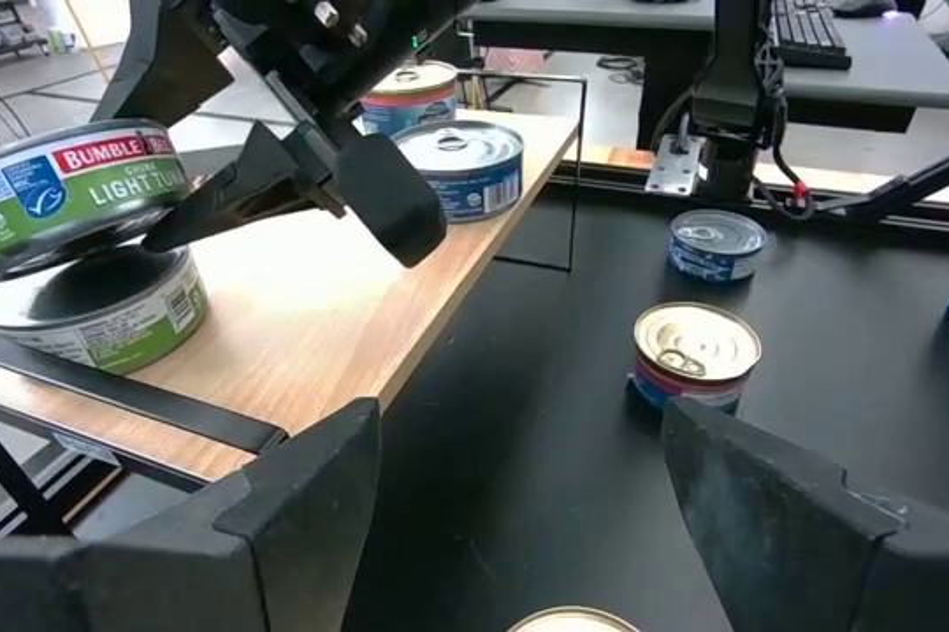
Input: Shift needed to aim at the blue-label can seen at x=464, y=162, excluding any forward motion in inches? Roughly is fine.
Output: 1 to the left; 1 up
Input: Would the blue-label can seen at x=464, y=162 remain out ahead of the end effector after it moves 4 inches forward?
Output: yes
